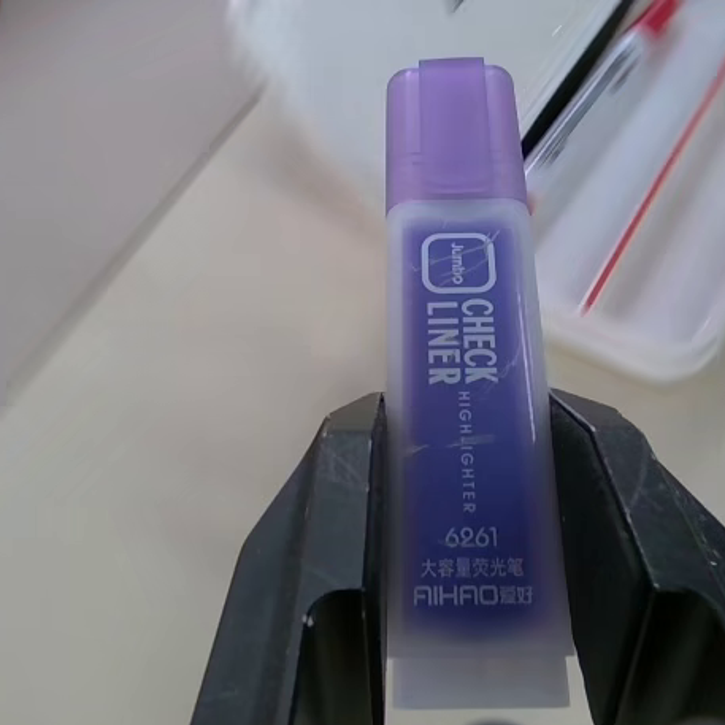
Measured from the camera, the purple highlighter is 77 mm away.
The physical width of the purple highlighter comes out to 22 mm.
